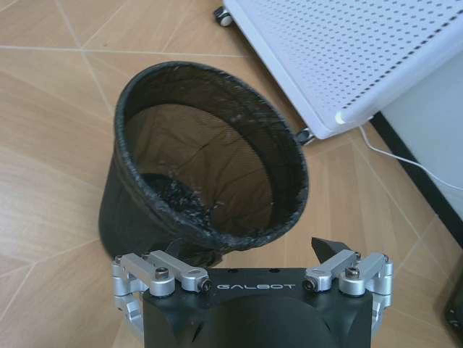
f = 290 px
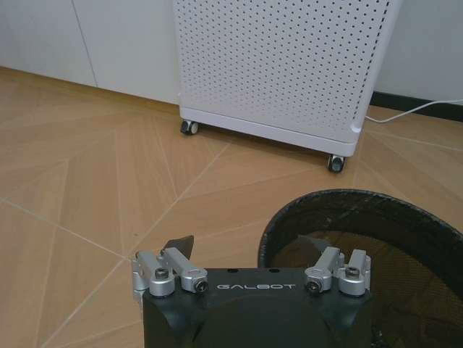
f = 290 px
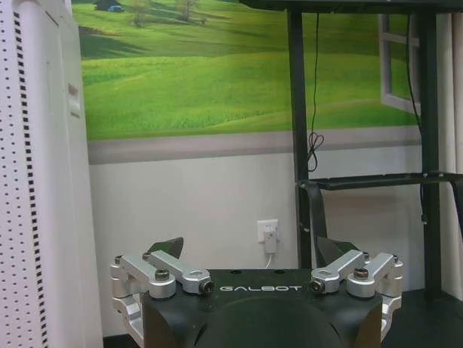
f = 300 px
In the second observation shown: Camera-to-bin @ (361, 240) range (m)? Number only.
0.393
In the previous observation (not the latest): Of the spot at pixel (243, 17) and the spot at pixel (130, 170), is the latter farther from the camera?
Yes.
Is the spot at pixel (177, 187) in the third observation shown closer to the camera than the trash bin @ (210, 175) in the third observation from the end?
No.
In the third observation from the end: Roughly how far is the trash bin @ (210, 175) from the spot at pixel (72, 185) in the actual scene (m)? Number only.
0.228
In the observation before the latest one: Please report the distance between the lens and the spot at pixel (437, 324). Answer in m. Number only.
0.341
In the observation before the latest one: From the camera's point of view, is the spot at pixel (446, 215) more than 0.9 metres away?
No.
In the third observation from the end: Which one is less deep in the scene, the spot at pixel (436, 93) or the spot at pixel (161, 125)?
spot at pixel (161, 125)
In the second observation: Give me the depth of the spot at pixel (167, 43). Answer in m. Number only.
0.875
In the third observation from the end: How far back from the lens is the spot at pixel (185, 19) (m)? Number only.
0.868
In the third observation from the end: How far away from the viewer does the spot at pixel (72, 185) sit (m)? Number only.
0.463
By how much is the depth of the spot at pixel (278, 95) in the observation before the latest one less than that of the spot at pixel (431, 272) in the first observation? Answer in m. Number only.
0.122
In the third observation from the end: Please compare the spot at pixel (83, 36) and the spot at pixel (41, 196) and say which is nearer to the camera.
spot at pixel (41, 196)
